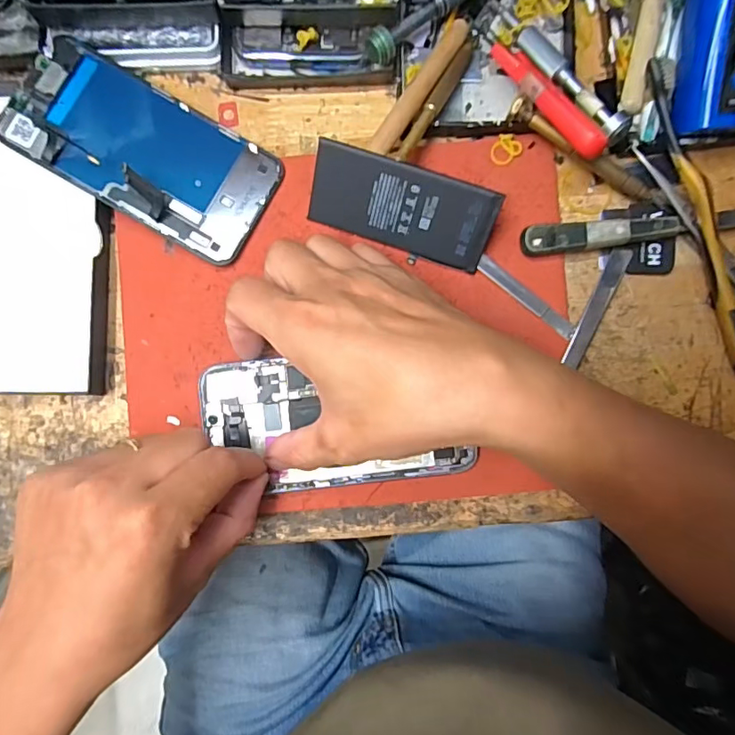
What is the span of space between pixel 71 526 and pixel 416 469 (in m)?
0.17

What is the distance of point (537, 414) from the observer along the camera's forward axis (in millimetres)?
204

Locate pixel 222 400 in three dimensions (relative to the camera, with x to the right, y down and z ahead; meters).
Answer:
(-0.081, 0.019, 0.289)

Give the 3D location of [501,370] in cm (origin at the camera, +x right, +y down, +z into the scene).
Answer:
(5.3, 0.2, 20.6)

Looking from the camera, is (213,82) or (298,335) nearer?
(298,335)

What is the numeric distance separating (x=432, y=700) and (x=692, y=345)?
0.27 meters

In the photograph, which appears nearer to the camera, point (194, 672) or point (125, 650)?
point (125, 650)

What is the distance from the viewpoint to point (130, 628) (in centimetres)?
20.8

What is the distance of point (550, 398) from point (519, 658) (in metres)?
0.21

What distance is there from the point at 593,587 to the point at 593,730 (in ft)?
0.71

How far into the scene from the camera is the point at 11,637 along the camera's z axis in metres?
0.21

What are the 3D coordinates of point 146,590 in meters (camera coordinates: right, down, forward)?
(-0.091, 0.092, 0.207)

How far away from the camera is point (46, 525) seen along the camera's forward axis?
0.697 ft

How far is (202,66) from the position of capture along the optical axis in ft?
1.04

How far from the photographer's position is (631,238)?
0.956 ft

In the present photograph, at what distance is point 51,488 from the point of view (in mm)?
216

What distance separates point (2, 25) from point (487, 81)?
26.7cm

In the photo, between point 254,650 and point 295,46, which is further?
point 254,650

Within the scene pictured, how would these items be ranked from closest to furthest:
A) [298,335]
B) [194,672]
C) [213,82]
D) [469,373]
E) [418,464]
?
[469,373] < [298,335] < [418,464] < [213,82] < [194,672]

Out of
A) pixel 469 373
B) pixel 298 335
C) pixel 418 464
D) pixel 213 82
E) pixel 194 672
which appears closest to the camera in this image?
pixel 469 373

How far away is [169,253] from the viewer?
304mm

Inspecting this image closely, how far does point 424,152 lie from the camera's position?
1.018ft

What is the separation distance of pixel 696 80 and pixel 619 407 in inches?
7.30
